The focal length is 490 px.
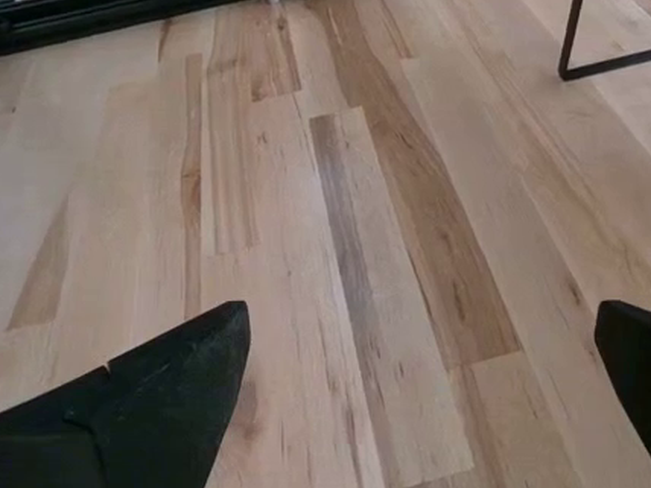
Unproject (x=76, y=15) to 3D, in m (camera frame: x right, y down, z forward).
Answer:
(-0.262, -0.243, 0.552)

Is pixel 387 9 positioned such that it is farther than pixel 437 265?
Yes

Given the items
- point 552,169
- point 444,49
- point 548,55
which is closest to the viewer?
point 552,169

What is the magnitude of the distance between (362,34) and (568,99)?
203 millimetres

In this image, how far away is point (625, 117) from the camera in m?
0.333

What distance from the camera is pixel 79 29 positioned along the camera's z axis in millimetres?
553

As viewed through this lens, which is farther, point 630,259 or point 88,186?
point 88,186

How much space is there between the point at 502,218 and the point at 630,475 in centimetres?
15.9

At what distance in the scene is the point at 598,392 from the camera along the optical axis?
0.770 ft

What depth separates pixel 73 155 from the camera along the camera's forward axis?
0.439m

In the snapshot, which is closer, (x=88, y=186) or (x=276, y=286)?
(x=276, y=286)

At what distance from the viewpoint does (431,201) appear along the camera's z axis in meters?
0.328

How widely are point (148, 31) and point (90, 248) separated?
0.285 m

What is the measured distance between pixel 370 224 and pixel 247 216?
0.293 ft

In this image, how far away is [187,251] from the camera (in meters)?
0.350

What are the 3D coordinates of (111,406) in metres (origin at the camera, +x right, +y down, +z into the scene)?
(-0.026, 0.020, 0.065)

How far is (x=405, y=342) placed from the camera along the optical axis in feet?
0.901

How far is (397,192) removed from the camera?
33.9 cm

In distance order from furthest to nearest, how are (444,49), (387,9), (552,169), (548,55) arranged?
(387,9)
(444,49)
(548,55)
(552,169)

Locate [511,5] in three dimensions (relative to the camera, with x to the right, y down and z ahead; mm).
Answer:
(176, -226, 442)

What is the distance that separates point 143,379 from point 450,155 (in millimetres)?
310

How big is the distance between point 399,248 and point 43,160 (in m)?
0.320

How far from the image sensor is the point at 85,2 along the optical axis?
1.872ft
